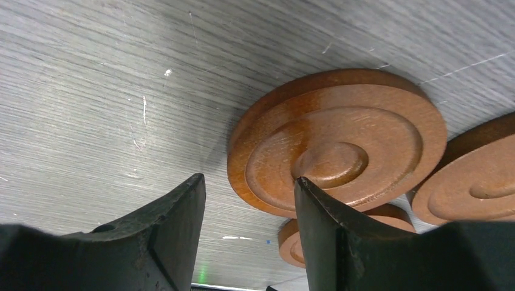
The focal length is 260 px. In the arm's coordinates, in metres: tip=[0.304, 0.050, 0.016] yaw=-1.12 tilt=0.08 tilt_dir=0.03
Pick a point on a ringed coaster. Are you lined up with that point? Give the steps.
Ringed coaster: pixel (345, 130)
Going straight down, the gripper lands at: (249, 180)
Error right in the picture ≈ 0.045 m
Error up in the picture ≈ 0.039 m
Picture right, in the arm's axes = (cos(yaw), sin(yaw)) = (cos(-1.12), sin(-1.12)) = (0.436, -0.900)
Picture up, in the arm's axes = (-sin(yaw), cos(yaw)) = (0.900, 0.436)
Move = error right · picture right + error up · picture up = 0.045 · (0.436, -0.900) + 0.039 · (0.900, 0.436) = (0.055, -0.023) m
Goal = tip + move = (0.304, 0.050) + (0.055, -0.023) = (0.359, 0.027) m
Length of the move = √(0.055² + (-0.023)²) = 0.060 m
Lined up (within 0.02 m)? 0.060 ≥ 0.02, so no
